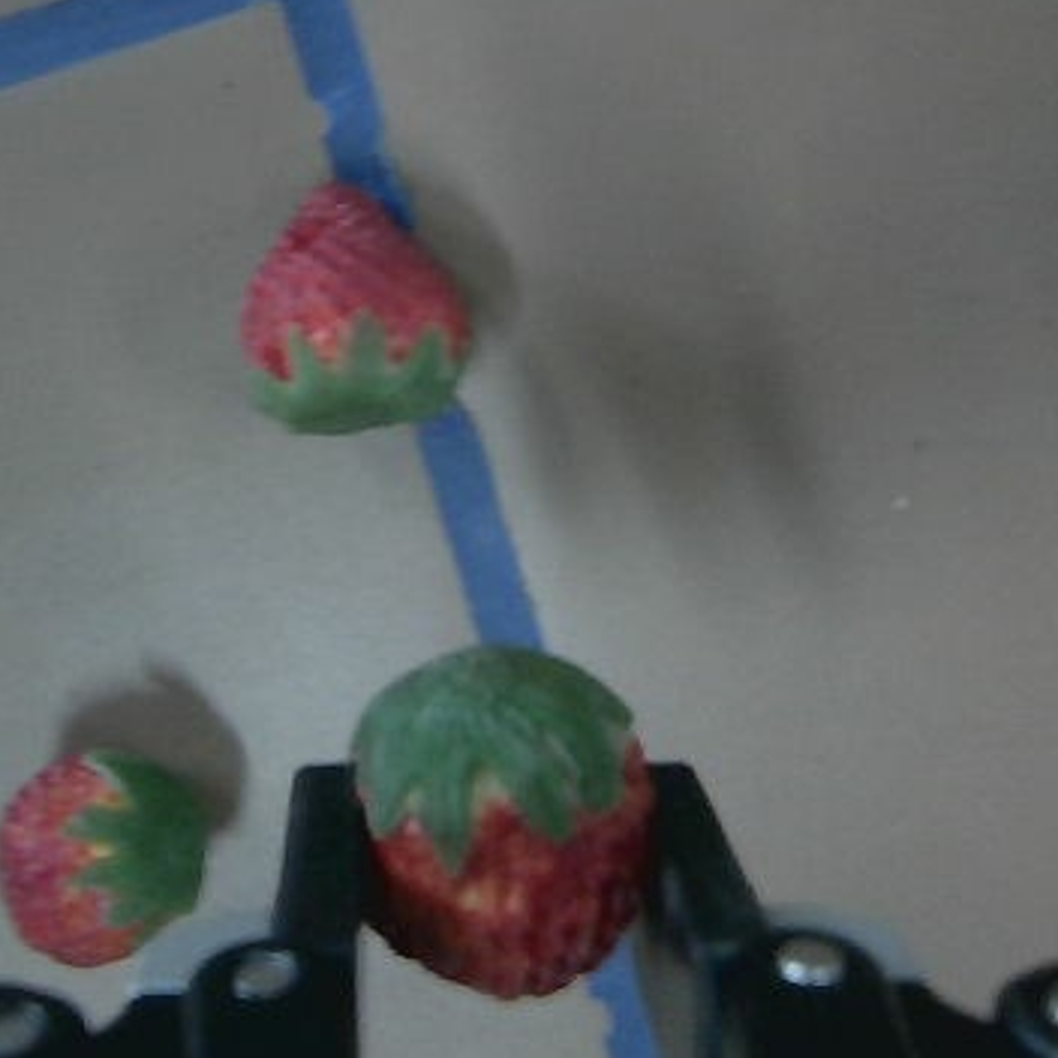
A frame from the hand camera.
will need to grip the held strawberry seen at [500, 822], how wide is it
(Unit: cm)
2.9
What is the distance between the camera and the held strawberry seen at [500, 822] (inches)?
5.3
